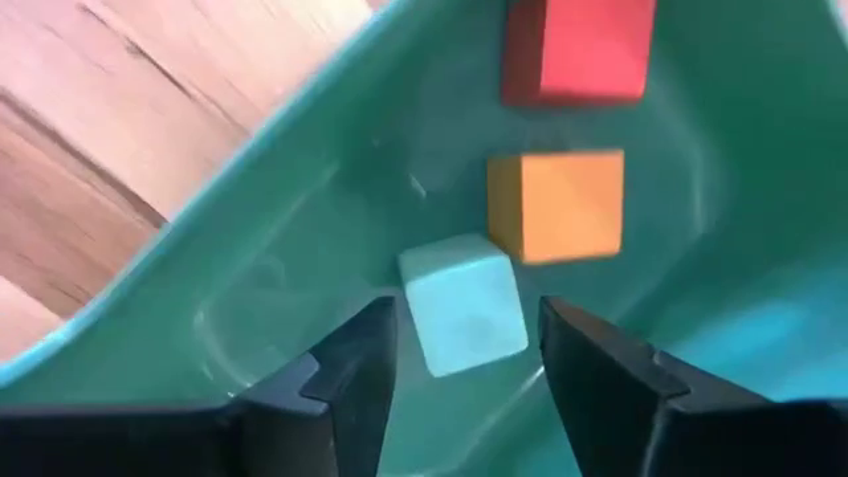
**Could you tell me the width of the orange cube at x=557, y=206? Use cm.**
4cm

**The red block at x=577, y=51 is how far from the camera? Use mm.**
109mm

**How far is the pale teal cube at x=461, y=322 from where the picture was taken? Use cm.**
12cm

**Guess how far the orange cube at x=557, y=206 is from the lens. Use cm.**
12cm

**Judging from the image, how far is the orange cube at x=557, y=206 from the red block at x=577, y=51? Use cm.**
4cm

